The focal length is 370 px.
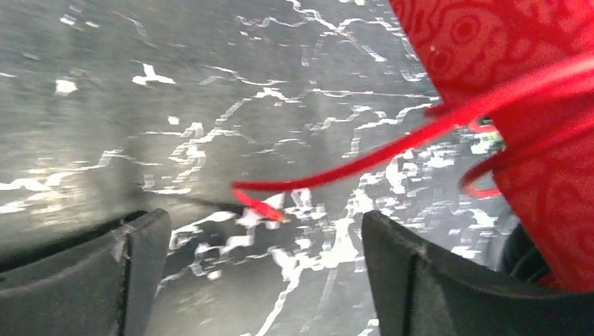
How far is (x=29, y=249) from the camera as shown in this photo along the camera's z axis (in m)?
0.117

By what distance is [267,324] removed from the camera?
0.185 metres

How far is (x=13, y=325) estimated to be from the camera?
0.197 feet

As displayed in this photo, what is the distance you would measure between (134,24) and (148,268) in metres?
0.100

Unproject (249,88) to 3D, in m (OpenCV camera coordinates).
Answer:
(-0.025, -0.042, 0.193)

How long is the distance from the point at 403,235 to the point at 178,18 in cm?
13.6

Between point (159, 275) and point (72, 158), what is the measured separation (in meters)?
0.054

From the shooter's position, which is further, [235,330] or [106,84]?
[235,330]

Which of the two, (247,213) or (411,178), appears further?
(411,178)

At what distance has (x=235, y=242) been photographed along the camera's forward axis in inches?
6.94

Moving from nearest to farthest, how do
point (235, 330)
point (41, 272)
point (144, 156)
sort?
point (41, 272) → point (144, 156) → point (235, 330)

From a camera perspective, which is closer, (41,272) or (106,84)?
(41,272)

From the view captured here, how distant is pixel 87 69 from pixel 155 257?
7.6 centimetres

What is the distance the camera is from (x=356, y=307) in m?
0.237

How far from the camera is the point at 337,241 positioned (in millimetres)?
231

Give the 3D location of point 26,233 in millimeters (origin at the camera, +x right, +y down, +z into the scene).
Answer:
(-90, 22, 117)

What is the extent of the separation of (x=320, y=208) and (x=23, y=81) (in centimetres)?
15.8

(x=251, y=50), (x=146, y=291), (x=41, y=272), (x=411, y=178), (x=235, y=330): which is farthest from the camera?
(x=411, y=178)

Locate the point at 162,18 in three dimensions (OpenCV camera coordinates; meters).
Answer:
(-0.060, -0.067, 0.161)

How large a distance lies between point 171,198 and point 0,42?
8.1cm

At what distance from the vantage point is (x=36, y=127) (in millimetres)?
123

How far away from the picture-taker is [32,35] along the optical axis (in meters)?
0.125

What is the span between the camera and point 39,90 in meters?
0.124
